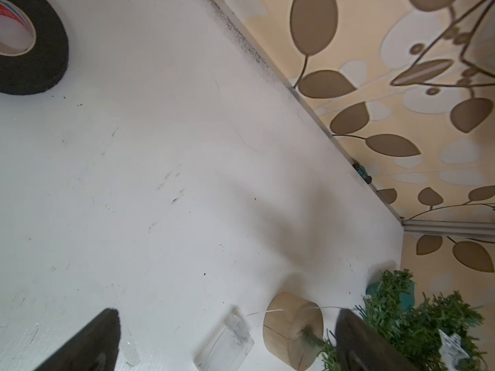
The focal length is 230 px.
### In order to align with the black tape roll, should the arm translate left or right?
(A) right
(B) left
(B)

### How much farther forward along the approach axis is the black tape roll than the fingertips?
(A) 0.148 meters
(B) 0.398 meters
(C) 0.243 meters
(A)

